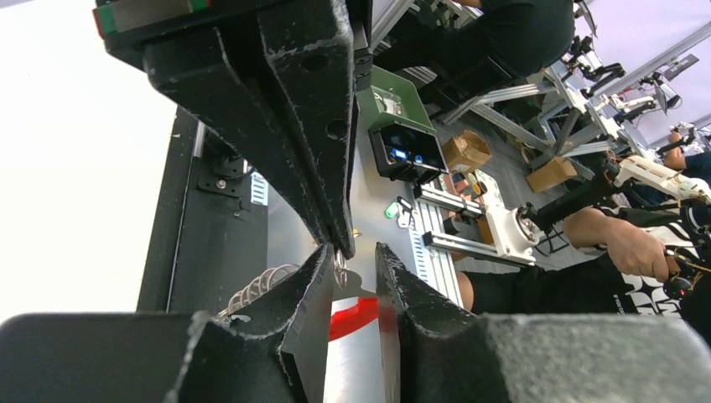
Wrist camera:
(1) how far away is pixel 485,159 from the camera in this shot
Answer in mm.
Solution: roughly 2695 mm
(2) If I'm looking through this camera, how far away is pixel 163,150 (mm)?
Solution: roughly 550 mm
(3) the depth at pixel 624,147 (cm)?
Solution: roughly 333 cm
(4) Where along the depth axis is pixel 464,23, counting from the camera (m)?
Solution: roughly 1.97 m
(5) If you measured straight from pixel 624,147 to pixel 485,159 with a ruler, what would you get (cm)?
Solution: roughly 165 cm
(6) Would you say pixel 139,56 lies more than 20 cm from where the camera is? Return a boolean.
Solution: false
